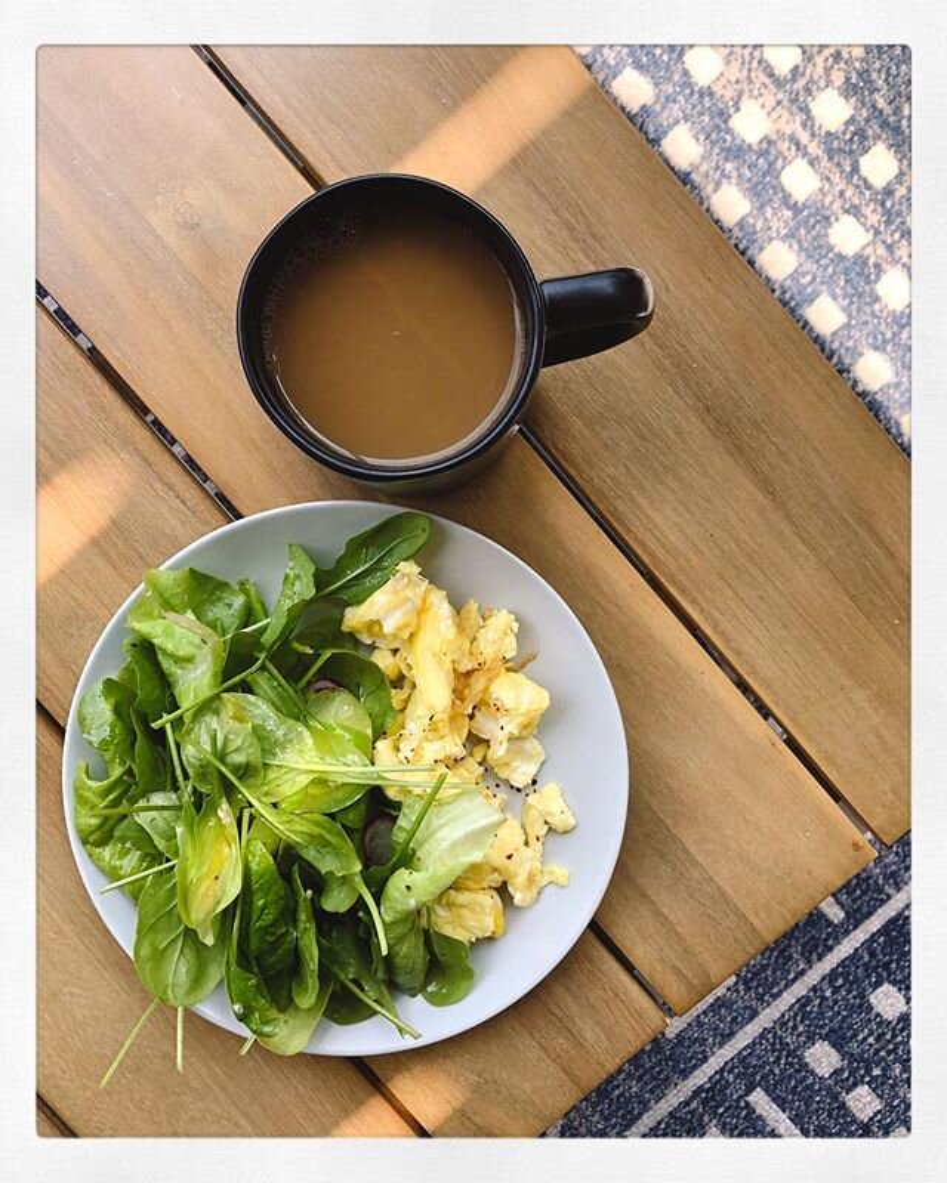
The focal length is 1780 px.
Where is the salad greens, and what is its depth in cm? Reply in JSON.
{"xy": [270, 802], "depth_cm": 58.4}
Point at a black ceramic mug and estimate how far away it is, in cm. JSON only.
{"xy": [539, 303], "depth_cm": 53.8}
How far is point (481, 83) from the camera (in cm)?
62.5
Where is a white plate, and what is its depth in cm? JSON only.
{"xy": [564, 741], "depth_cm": 61.8}
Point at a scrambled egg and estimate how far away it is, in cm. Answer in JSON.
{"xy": [463, 734], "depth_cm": 61.4}
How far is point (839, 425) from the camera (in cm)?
63.2
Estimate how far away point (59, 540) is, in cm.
62.7
